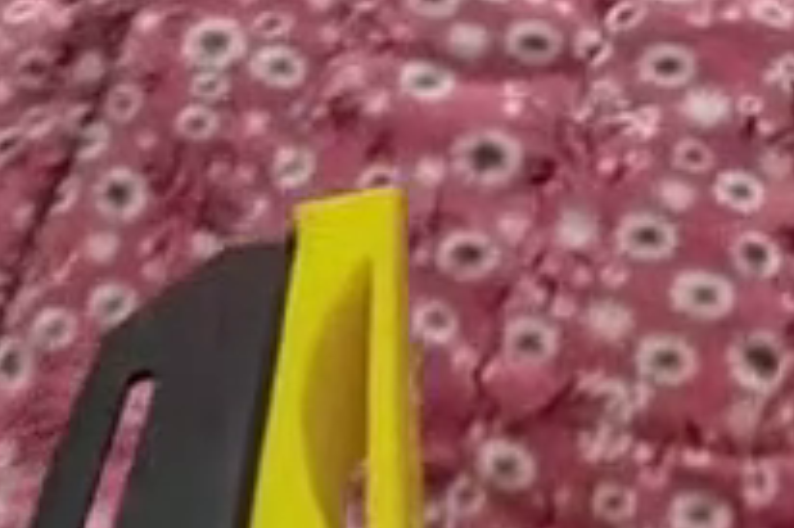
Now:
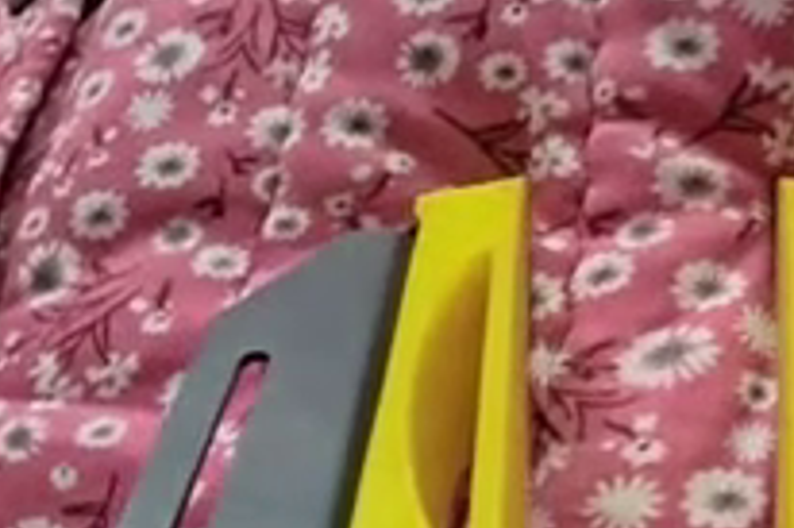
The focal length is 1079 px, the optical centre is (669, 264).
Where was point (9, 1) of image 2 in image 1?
out of view
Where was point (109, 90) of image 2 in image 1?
out of view
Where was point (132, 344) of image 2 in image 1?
out of view
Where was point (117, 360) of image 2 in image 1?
out of view
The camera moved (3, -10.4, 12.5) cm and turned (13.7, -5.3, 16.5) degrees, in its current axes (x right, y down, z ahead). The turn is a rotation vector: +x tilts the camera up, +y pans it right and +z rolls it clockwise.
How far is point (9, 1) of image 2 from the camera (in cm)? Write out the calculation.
In image 1: out of view, so can't triangulate
Depth by eye ≈ 20.7 cm
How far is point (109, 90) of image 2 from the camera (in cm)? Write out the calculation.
In image 1: out of view, so can't triangulate
Depth by eye ≈ 18.5 cm
